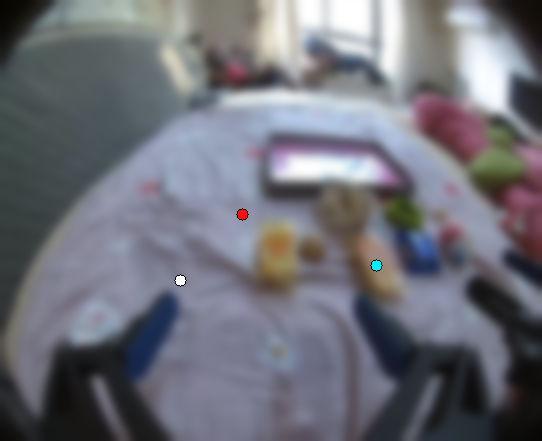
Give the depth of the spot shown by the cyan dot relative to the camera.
I'd say 213 mm.

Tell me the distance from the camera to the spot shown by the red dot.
Close to 315 mm.

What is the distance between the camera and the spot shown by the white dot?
Somewhere near 227 mm.

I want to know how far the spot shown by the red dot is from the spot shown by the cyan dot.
It comes to 200 mm.

